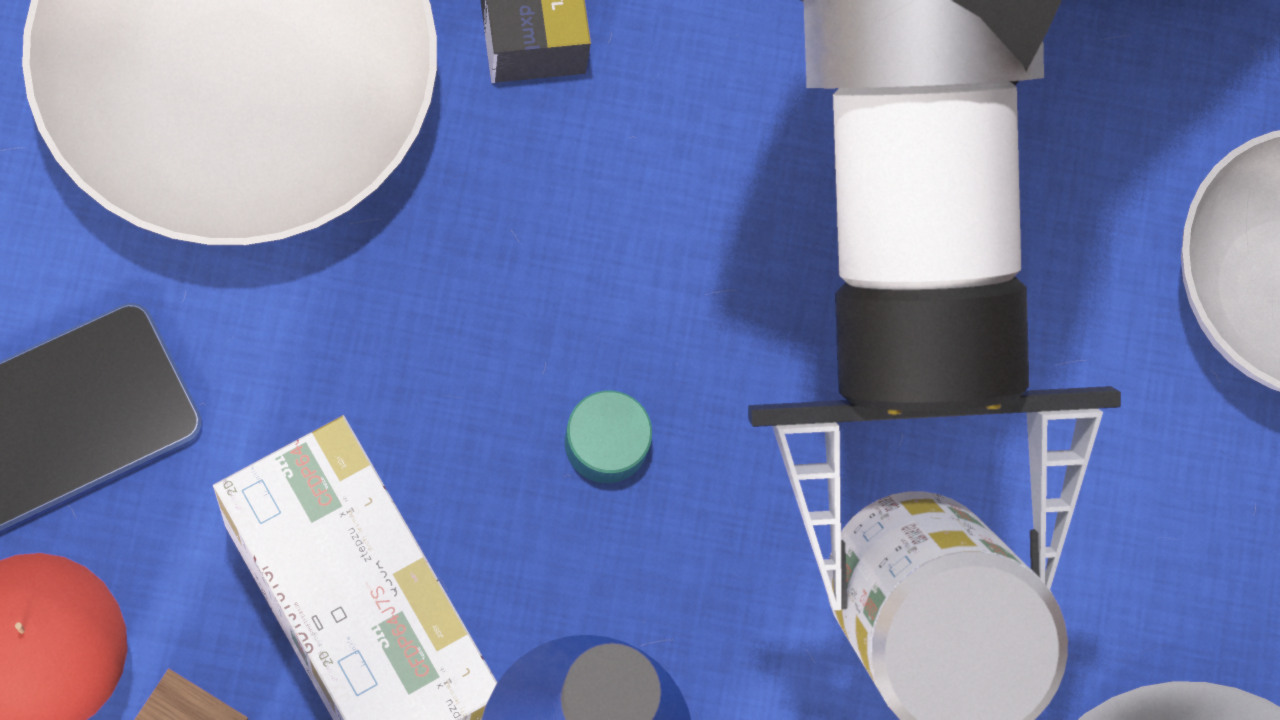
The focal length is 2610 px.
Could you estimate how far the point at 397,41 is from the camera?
116.0 cm

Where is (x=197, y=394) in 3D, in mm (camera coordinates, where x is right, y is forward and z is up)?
(-192, 1133, -15)

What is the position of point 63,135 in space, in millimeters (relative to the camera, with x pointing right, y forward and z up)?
(-248, 1124, 97)

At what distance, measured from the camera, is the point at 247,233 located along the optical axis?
3.671ft

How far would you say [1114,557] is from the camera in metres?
1.15

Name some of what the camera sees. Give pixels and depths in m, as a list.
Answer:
- bowl (229, 106): 1.166 m

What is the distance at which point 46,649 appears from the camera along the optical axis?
103.0 cm

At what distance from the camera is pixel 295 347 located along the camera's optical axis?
1.14 meters

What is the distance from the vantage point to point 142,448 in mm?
1116

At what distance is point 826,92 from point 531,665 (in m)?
0.39

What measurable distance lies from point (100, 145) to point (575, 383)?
0.23m

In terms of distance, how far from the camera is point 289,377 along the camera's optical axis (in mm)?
1138

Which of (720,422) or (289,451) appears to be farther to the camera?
(720,422)

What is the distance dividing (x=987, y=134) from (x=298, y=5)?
41.7 centimetres

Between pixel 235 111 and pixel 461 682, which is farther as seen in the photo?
pixel 235 111

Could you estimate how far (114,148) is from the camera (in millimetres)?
1145

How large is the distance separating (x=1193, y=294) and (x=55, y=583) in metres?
0.50

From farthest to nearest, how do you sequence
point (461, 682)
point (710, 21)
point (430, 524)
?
point (710, 21), point (430, 524), point (461, 682)
